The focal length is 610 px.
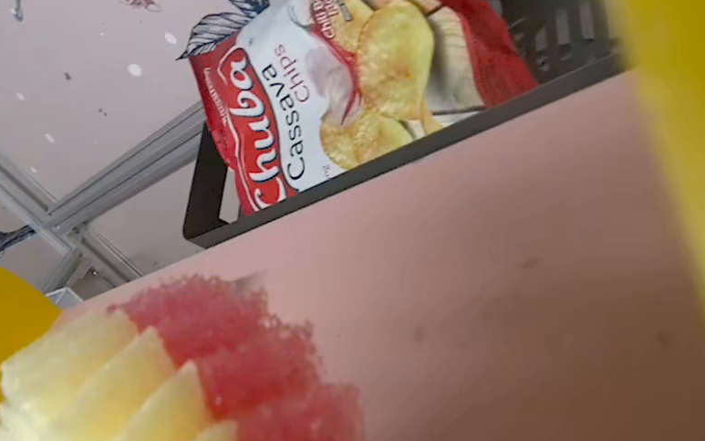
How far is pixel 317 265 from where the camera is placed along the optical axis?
0.882 ft

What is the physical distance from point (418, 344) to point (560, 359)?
0.048m

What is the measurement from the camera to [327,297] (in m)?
0.248

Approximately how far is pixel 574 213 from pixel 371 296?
0.075 m

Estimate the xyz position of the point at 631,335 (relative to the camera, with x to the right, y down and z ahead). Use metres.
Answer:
(0.064, 0.025, 0.155)

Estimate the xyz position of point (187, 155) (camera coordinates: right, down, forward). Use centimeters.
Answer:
(-17.6, -6.4, 62.7)

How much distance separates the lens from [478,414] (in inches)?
6.58

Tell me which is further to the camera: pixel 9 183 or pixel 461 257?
pixel 9 183

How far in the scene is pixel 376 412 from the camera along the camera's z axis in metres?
0.191

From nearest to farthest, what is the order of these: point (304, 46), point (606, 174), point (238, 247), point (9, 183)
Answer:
point (606, 174), point (238, 247), point (304, 46), point (9, 183)

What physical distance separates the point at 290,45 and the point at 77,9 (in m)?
0.314

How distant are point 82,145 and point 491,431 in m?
0.709

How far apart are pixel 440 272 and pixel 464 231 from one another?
0.017 metres

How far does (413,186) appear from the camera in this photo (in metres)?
0.259

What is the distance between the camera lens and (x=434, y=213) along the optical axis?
238 mm

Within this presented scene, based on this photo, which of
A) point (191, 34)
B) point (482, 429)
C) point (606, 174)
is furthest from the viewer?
point (191, 34)

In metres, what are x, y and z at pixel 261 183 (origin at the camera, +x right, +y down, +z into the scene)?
(-0.074, -0.027, 0.476)

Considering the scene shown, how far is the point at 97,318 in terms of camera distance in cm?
9.3

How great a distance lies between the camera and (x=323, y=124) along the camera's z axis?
43.3 cm

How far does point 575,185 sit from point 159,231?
716 millimetres

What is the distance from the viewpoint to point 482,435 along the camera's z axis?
162mm

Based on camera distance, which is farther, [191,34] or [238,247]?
[191,34]

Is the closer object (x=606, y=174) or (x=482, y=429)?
(x=482, y=429)
